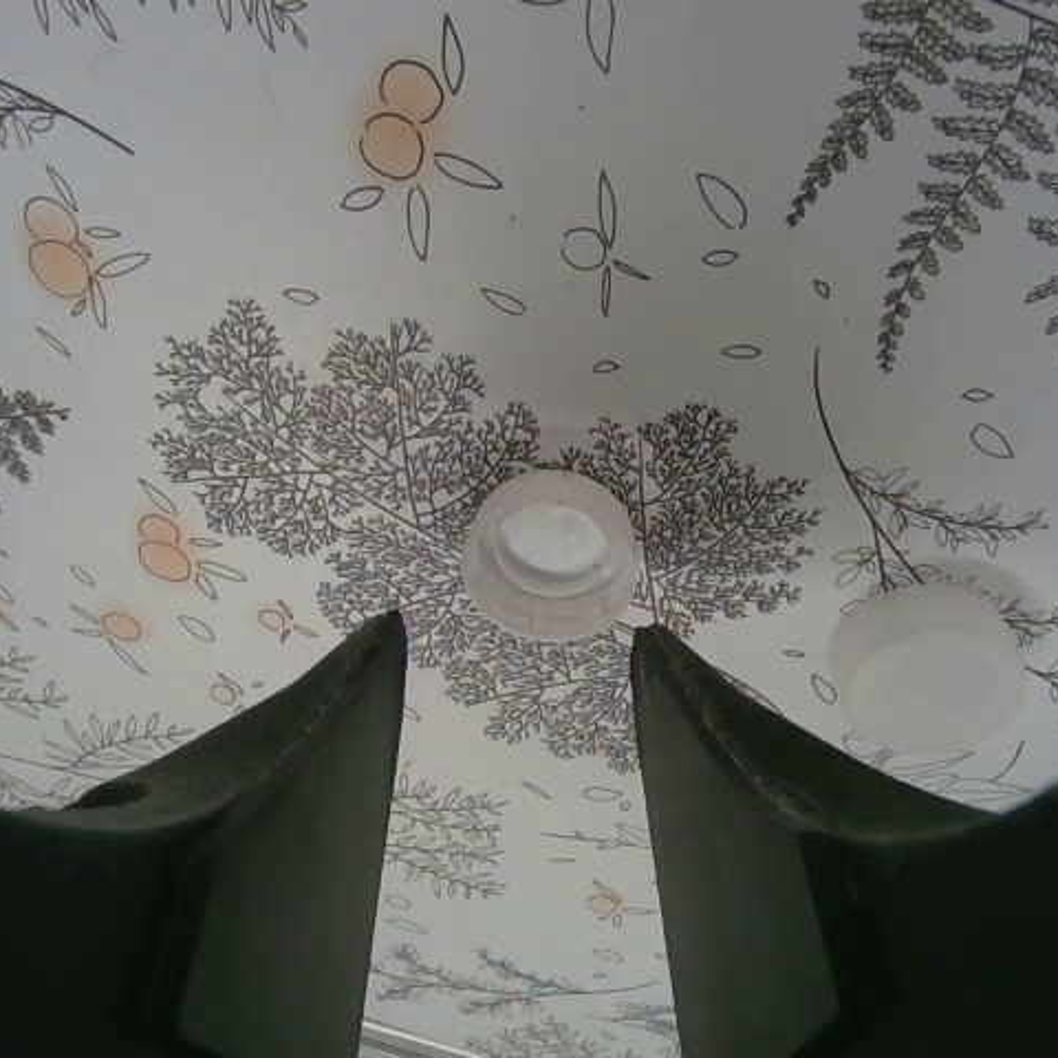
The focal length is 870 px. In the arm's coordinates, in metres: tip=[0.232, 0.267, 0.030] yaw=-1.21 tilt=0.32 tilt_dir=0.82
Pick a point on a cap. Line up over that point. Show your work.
Cap: at (549, 547)
Spot straight below the gripper: (528, 588)
Gap right in the picture ≈ 0.004 m
Gap up in the picture ≈ 0.008 m
Picture right, in the arm's axes = (cos(yaw), sin(yaw)) = (cos(-1.21), sin(-1.21)) = (0.353, -0.936)
Picture up, in the arm's axes = (-sin(yaw), cos(yaw)) = (0.936, 0.353)
Move = gap right × picture right + gap up × picture up = 0.004 × (0.353, -0.936) + 0.008 × (0.936, 0.353) = (0.009, -0.001) m
Goal = tip + move = (0.232, 0.267) + (0.009, -0.001) = (0.241, 0.266) m
Distance to move = √(0.009² + (-0.001)²) = 0.009 m
Already lined up (within 0.02 m)? 0.009 < 0.02, so yes
